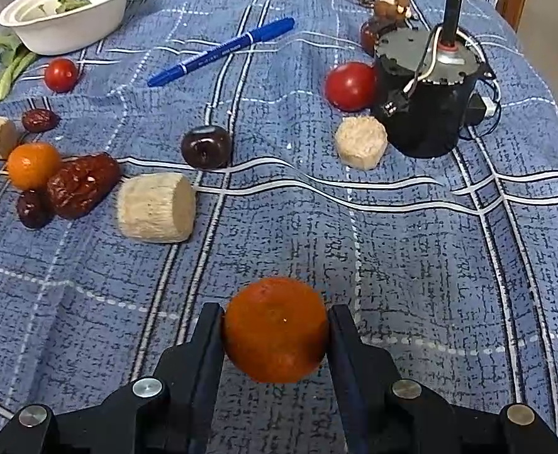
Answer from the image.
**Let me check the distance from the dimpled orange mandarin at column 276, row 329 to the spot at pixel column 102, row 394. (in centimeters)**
9.0

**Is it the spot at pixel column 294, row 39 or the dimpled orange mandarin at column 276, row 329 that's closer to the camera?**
dimpled orange mandarin at column 276, row 329

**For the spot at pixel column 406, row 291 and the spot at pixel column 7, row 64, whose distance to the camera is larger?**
spot at pixel column 7, row 64

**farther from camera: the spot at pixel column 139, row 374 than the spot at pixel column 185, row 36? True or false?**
false

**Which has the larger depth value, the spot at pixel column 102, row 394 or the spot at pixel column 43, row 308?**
spot at pixel column 43, row 308

